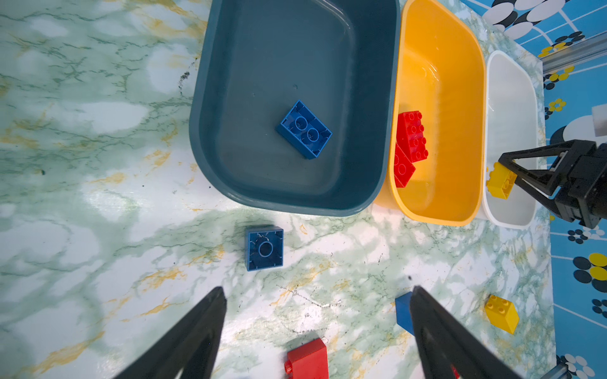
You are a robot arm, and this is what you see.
Suppose the camera faces due south. Is the small square blue brick at (403, 302) on the west or east side of the red lego at (306, 365)?
(a) east
(b) west
Answer:
(b)
Is the blue lego at (300, 128) the wrong answer to 'which is more to the left in this image, the blue lego at (300, 128) or the small square blue brick at (403, 302)?'
(a) no
(b) yes
Answer:
(a)
